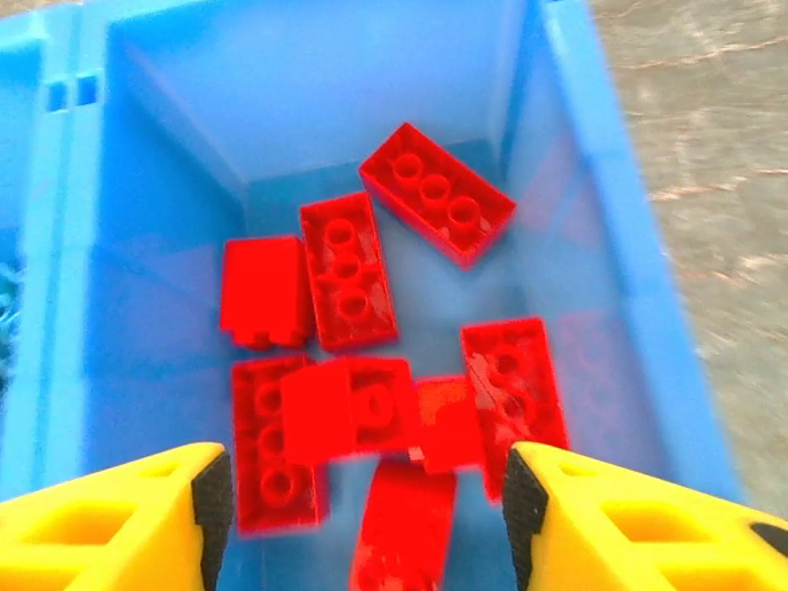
Operator check: the blue bin at (219, 100) left or right of TCP?
Answer:
left
Is the glossy red brick at (508, 353) or the red lego at (412, 174) nearer my end effector?
Answer:
the glossy red brick
Along the approach direction, how far must the gripper still advance to reach the blue bin at (219, 100), in mm?
Answer:
147 millimetres
If I want the jaws centered on the blue bin at (219, 100) vertically in the wrist view, how far up or down do I go, in mm?
Answer:
up by 42 millimetres
